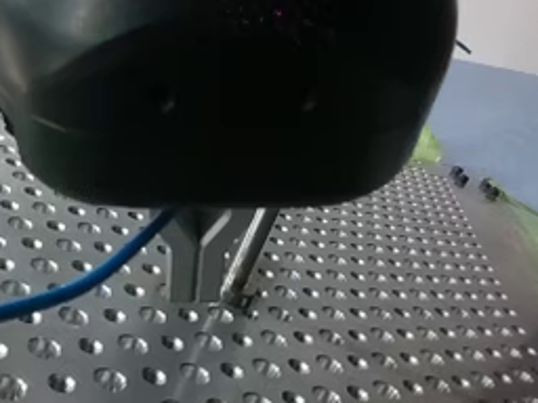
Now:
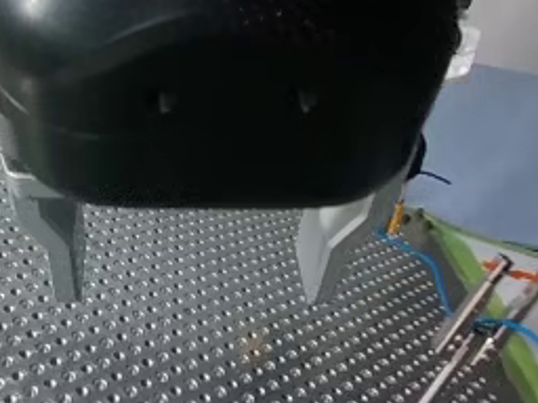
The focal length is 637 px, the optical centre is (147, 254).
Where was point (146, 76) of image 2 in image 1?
on the gripper
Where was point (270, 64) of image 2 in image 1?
on the gripper
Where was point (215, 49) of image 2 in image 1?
on the gripper
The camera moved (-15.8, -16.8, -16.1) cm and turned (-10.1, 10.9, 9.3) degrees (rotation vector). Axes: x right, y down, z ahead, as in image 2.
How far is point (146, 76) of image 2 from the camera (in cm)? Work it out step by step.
In image 1: it moves with the camera, so can't triangulate
Estimated depth ≈ 7.6 cm
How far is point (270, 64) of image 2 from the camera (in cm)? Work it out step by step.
In image 1: it moves with the camera, so can't triangulate
Estimated depth ≈ 7.5 cm
